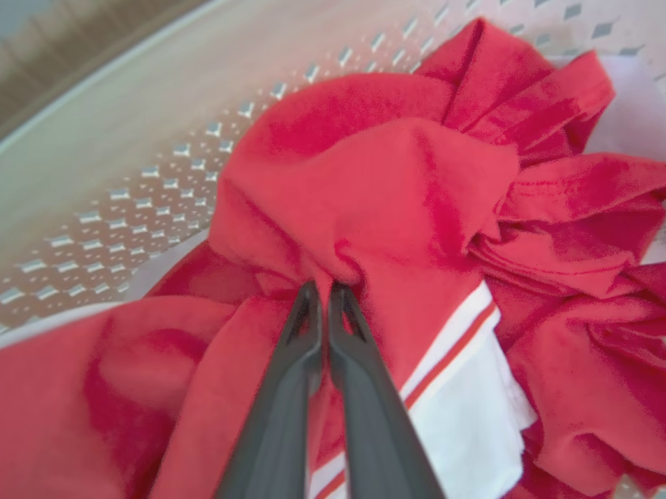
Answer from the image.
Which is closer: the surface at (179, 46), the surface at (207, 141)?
surface at (179, 46)
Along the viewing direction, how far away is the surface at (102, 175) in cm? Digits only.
11.7
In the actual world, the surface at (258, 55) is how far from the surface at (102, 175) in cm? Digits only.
7.0
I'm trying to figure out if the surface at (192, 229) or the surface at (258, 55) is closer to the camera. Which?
surface at (258, 55)
